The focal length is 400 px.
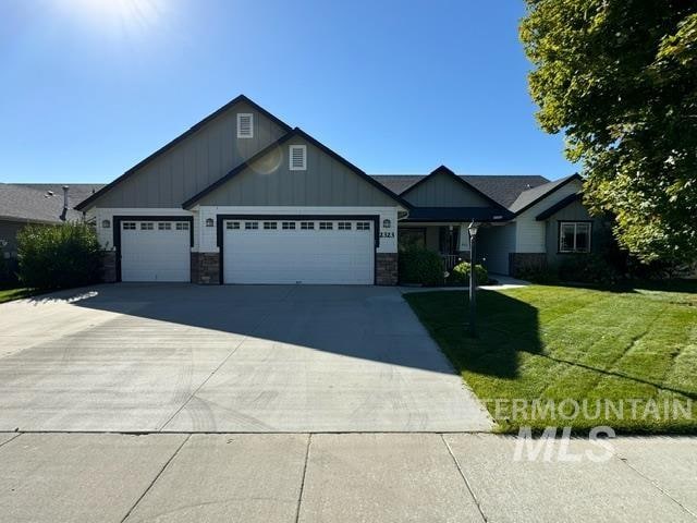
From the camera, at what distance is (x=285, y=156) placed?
1493 cm

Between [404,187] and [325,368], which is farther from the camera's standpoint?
[404,187]

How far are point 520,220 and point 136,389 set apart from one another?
18.4 meters

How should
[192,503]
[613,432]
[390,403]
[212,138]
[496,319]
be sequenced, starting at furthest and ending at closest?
[212,138] > [496,319] > [390,403] > [613,432] > [192,503]

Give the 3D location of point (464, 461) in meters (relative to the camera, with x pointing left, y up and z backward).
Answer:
(-0.93, -1.60, -3.23)

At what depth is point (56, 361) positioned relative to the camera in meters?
5.84

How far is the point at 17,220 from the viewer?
17781mm

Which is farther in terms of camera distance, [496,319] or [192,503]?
[496,319]

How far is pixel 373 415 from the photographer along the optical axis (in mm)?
4074

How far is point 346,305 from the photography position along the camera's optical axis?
34.3 feet

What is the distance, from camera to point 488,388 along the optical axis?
463cm

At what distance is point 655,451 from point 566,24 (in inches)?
264

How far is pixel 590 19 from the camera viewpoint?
6.30 m

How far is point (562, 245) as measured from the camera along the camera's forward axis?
19.0 meters

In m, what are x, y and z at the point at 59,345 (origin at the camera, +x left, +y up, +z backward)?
(4.77, -1.39, -6.64)

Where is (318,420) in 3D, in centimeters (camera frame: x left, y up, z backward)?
(30, -157, -397)

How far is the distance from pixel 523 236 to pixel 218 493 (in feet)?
62.8

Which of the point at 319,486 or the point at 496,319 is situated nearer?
the point at 319,486

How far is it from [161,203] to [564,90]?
47.2 feet

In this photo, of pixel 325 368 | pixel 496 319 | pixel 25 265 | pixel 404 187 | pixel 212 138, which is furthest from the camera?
pixel 404 187

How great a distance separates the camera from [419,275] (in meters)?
15.0

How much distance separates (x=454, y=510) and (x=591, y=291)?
12.9 meters

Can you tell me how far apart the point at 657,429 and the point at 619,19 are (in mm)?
5784
